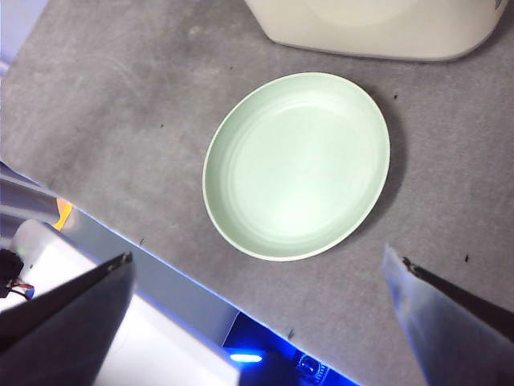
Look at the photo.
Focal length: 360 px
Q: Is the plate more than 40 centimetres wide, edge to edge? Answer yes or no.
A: No.
